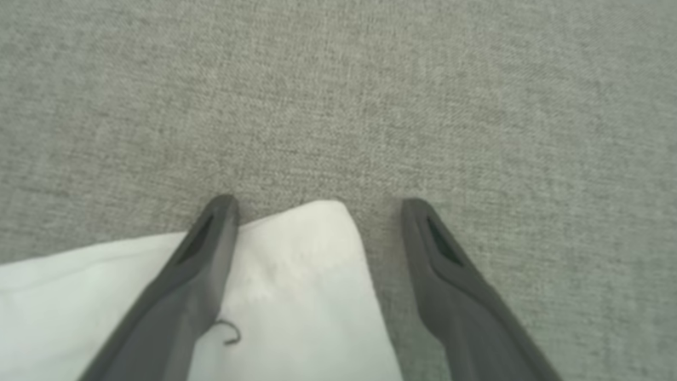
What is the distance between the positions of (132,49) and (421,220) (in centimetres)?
8.6

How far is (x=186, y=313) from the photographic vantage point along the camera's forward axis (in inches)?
2.85

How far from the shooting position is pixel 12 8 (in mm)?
105

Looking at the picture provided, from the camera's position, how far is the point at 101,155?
0.094 metres

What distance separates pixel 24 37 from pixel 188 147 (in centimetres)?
5.6

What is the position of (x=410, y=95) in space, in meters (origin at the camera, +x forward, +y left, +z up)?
(0.113, -0.019, 0.026)

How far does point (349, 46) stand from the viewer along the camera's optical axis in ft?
0.382

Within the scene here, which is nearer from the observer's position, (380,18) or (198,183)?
(198,183)

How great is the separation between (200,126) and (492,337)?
7.7 centimetres

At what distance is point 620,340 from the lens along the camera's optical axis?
0.322ft

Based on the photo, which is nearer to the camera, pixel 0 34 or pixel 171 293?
pixel 171 293

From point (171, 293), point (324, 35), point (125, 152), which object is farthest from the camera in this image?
point (324, 35)

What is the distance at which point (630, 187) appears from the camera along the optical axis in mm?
111

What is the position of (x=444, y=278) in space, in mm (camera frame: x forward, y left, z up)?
(80, -20, -16)

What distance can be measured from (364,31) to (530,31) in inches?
2.01

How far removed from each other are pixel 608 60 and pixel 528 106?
3.4cm

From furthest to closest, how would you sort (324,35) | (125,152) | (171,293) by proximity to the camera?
(324,35), (125,152), (171,293)

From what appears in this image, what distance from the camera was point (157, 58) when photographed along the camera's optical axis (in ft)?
0.348

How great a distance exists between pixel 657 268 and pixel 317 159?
0.278 feet

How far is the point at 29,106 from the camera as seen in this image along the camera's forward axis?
9.5 centimetres

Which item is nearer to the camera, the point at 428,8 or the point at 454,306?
the point at 454,306

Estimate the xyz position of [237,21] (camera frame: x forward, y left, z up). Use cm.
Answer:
(11.4, 2.8, 4.7)

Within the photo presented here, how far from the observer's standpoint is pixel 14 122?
3.65 inches
